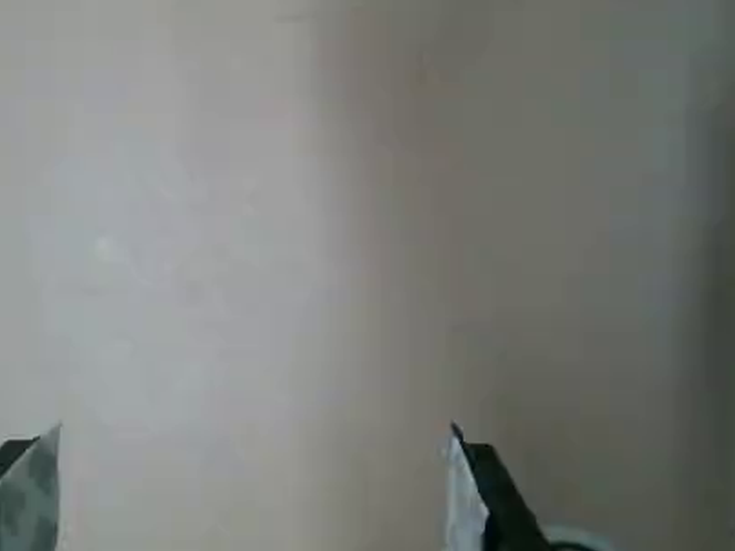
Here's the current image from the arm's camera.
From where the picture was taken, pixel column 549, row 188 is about 47.1 centimetres away.
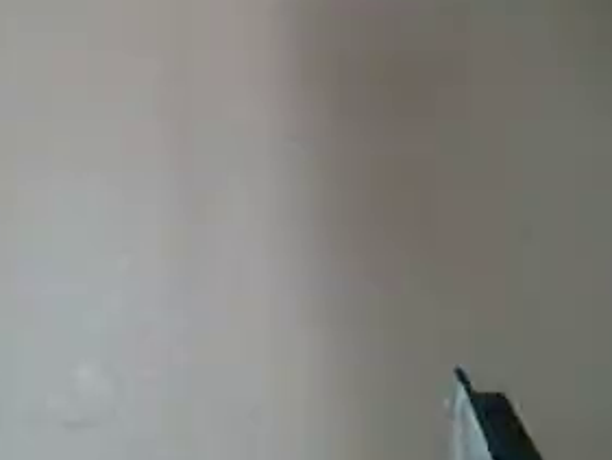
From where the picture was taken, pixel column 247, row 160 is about 50.1 centimetres away.
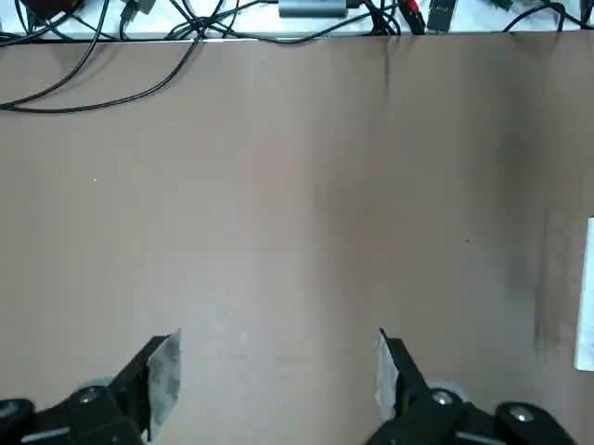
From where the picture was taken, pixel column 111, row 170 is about 51.9 centimetres away.
